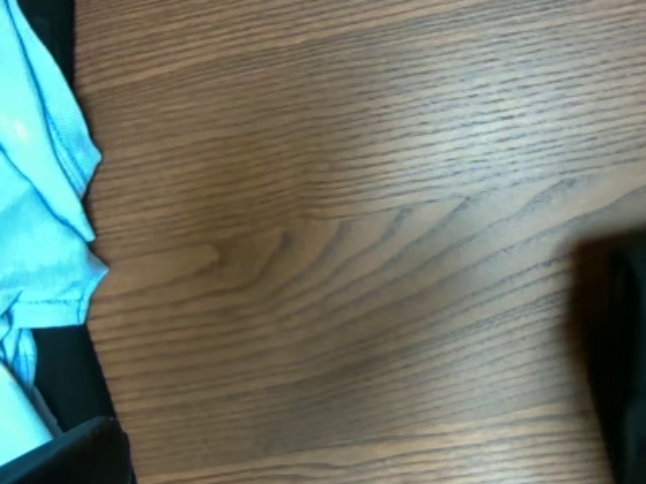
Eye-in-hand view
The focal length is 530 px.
### Given the spot at x=55, y=450 and the spot at x=324, y=31, return the one farther from the camera. Use a full sentence.
In this photo, of the spot at x=55, y=450 and the spot at x=324, y=31, the more distant one is the spot at x=324, y=31.

### Straight-line distance, the spot at x=454, y=421 to the spot at x=539, y=248? (in meters) Use a full sentence.
Measured point to point, the spot at x=454, y=421 and the spot at x=539, y=248 are 0.104 m apart.

### Estimate the camera's range to the spot at x=539, y=248. (in meters) Use a full sentence.
As far as I can tell, the spot at x=539, y=248 is 0.259 m from the camera.

### What is the depth value of the spot at x=93, y=214? (in meters) Use a full sentence.
The estimated depth of the spot at x=93, y=214 from the camera is 0.288 m.

### How far does the camera sit from the spot at x=484, y=437? (in meters) Use a full sentence.
From the viewpoint of this photo, the spot at x=484, y=437 is 0.275 m away.

### Depth of the spot at x=454, y=421 from the viewer? (in meters) Use a full sentence.
Looking through the camera, the spot at x=454, y=421 is about 0.276 m away.

